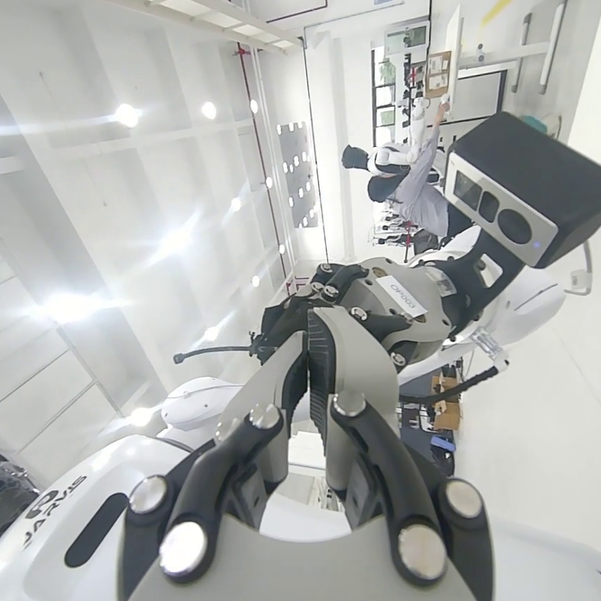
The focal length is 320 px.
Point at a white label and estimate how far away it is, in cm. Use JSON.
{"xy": [395, 289], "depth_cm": 20.6}
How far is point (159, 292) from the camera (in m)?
4.758
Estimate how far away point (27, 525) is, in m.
0.322
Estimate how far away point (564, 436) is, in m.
1.751
